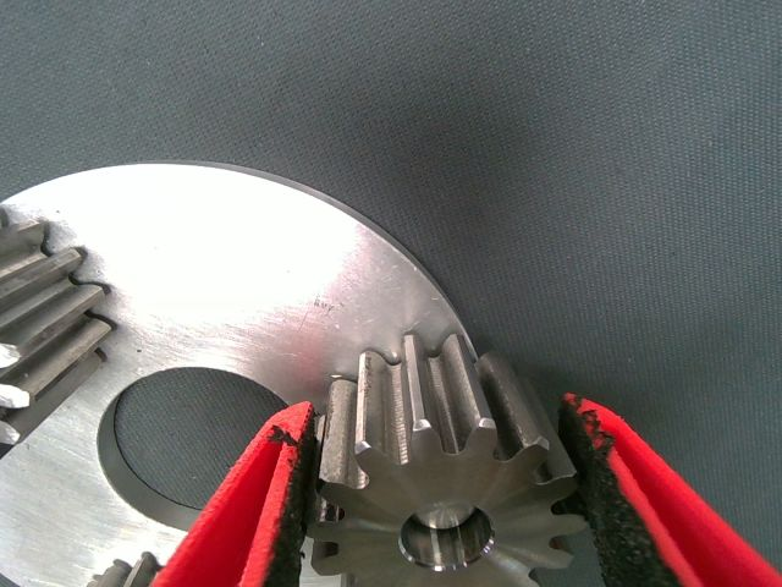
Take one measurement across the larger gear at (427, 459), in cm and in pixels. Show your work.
Real size ≈ 4.2 cm
Edges: (320, 459), (568, 459)
Size in the image = 568 - 320 = 248 px
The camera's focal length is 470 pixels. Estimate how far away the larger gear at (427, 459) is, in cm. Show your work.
Depth = focal length · real size / size in the image = 470 · 4.2 / 248 = 8.0 cm
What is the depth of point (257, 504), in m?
0.070
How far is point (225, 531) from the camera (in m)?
0.063
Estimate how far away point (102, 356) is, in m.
0.100
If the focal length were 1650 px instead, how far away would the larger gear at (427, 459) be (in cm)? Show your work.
Depth = focal length · real size / size in the image = 1650 · 4.2 / 248 = 27.9 cm
